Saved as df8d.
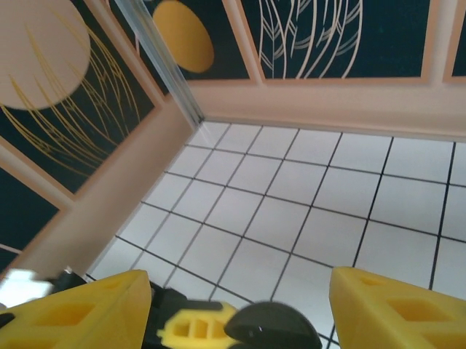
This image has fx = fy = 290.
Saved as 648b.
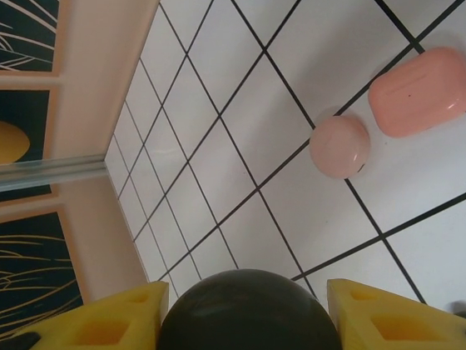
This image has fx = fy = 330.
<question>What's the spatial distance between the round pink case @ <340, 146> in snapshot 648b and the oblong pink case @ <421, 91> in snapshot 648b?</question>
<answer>Around 0.069 metres.</answer>
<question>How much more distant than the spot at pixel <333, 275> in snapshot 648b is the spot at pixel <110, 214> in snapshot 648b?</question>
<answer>by 0.452 metres</answer>
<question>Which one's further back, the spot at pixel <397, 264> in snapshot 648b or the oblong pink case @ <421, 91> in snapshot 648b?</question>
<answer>Probably the spot at pixel <397, 264> in snapshot 648b.</answer>
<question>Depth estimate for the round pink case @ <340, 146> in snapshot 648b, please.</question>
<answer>I'd estimate 0.249 metres.</answer>
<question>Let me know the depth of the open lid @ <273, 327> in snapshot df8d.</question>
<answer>It's 0.134 metres away.</answer>
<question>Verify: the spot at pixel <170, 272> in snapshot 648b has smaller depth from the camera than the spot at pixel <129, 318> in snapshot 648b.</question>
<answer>no</answer>
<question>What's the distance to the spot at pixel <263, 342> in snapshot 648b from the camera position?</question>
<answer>About 0.070 metres from the camera.</answer>
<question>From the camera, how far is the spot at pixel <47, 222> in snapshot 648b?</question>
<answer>I'd estimate 0.686 metres.</answer>
